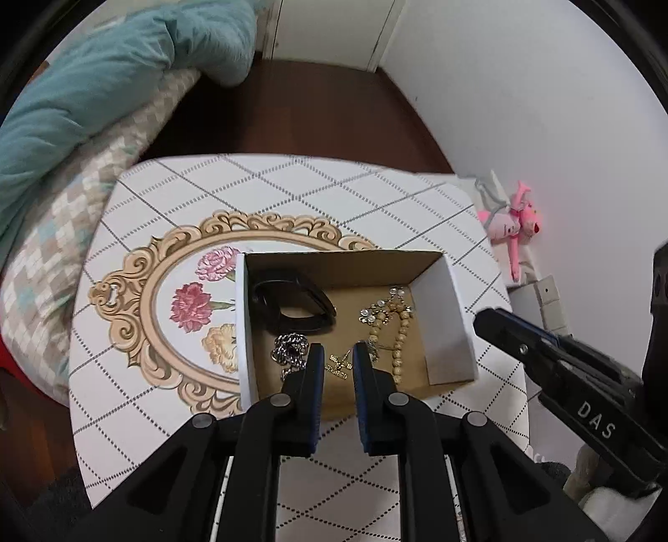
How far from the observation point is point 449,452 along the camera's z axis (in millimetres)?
65

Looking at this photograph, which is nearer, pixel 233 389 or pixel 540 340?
pixel 540 340

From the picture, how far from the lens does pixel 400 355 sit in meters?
0.239

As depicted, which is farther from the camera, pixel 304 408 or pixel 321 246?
pixel 321 246

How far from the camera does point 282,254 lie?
0.183 m

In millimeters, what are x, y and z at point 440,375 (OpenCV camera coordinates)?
(101, 89, 223)

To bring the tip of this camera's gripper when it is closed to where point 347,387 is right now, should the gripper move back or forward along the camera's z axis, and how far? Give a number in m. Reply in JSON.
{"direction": "forward", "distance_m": 0.088}

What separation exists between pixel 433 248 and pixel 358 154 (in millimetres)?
896

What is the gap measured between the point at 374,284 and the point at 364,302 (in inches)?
0.83

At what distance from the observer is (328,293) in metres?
0.250

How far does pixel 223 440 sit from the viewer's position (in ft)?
0.214

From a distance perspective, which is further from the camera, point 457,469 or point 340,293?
point 340,293

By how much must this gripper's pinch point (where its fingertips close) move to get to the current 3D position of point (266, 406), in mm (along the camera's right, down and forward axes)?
(-23, 7, -53)

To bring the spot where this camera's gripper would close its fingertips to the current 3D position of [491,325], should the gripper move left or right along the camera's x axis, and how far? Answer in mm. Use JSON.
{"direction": "right", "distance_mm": 92}

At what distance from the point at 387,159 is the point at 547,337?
3.752ft

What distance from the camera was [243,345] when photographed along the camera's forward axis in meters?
0.148

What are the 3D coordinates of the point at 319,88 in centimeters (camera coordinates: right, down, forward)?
(-10.5, -120.7, 124.6)

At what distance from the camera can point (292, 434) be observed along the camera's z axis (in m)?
0.070

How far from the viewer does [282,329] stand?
0.223 m

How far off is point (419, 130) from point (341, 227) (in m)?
1.333

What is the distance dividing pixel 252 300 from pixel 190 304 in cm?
7.8

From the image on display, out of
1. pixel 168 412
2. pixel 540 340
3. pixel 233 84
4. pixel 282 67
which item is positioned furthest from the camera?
pixel 282 67

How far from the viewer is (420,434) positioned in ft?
0.207

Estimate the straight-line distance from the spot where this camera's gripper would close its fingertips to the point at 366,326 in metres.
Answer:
0.121

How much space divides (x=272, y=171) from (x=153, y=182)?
0.533ft

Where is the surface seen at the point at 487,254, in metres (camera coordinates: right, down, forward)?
(0.228, -0.043, 0.339)

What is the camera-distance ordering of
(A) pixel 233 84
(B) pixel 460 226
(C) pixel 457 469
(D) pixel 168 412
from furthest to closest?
1. (A) pixel 233 84
2. (B) pixel 460 226
3. (D) pixel 168 412
4. (C) pixel 457 469
